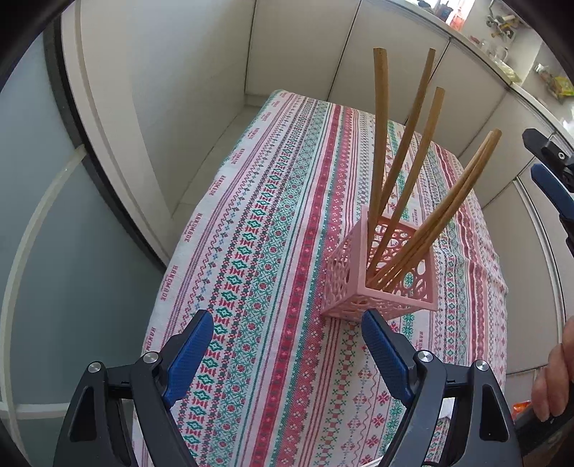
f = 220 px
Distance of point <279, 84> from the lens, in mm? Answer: Approximately 817 mm.
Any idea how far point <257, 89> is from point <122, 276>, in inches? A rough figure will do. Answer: Somewhere around 40 in.
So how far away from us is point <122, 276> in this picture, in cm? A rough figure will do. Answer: Close to 28 cm.
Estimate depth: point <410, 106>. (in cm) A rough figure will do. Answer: Around 76 cm.
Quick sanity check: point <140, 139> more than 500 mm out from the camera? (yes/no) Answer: No.
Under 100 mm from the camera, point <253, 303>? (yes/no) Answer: No.
